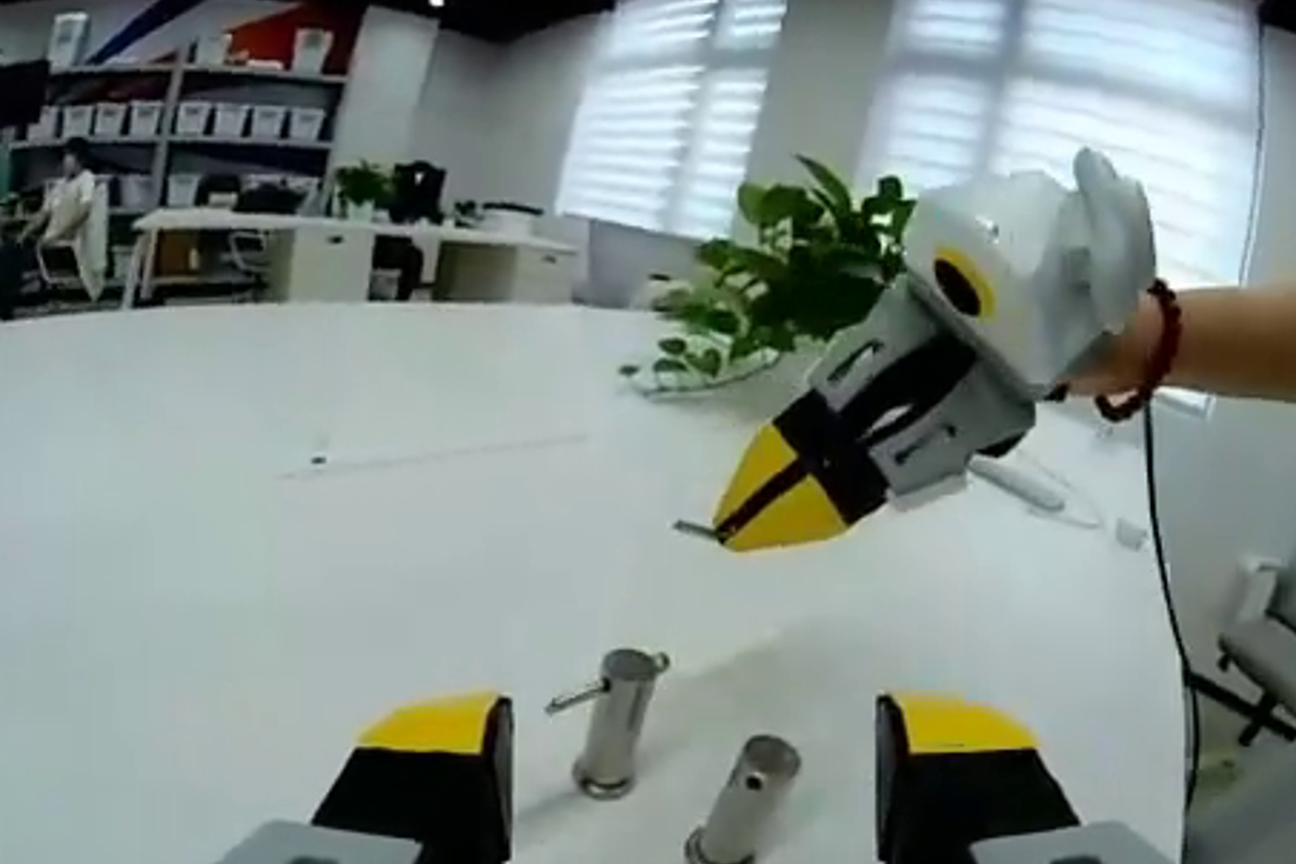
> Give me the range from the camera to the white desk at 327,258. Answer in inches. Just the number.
97.7
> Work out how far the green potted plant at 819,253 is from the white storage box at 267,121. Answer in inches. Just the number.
205.7
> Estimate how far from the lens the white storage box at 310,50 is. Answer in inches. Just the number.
144.6
